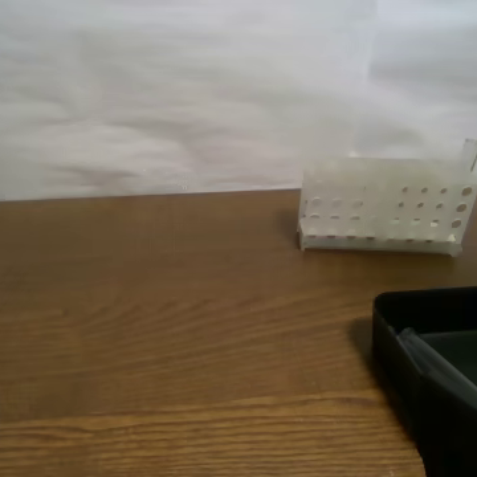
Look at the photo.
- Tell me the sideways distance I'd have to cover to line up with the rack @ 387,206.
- 19.9 cm right
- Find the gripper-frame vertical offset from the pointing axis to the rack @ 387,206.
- 10.4 cm down
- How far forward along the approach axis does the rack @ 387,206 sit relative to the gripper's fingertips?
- Around 37.9 cm
